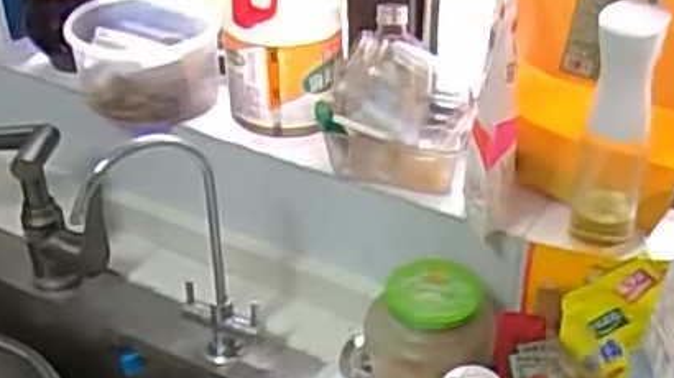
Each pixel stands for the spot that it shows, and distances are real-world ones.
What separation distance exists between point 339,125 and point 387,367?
0.715 ft

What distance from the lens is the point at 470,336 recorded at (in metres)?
0.80

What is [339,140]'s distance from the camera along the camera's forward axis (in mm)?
905

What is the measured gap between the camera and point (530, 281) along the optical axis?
0.79 metres

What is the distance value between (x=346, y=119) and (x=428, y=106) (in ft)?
0.31

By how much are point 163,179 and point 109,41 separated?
15.3 centimetres

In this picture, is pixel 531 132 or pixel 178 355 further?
pixel 178 355

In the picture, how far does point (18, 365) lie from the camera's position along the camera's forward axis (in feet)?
3.55

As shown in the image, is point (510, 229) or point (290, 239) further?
point (290, 239)

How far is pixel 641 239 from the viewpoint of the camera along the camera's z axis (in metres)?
0.81

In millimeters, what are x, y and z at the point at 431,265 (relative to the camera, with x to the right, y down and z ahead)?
(84, 68, 851)

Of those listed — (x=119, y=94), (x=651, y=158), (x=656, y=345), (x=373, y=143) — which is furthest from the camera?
(x=119, y=94)

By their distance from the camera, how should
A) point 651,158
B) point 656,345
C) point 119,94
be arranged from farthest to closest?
point 119,94 → point 651,158 → point 656,345

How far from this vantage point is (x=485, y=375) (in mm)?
734

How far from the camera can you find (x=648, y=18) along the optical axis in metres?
0.69

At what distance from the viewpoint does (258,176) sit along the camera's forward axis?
97.8 centimetres

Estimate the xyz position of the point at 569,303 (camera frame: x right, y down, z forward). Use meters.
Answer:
(0.184, 0.090, 0.747)

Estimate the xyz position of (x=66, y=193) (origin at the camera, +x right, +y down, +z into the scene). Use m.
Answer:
(-0.300, 0.006, 1.130)

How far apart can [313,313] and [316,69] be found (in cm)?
25.1

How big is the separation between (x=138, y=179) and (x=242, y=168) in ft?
0.48

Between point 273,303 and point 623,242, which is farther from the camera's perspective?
point 273,303

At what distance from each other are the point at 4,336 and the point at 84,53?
0.33 m

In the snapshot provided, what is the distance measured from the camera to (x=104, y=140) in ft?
3.45
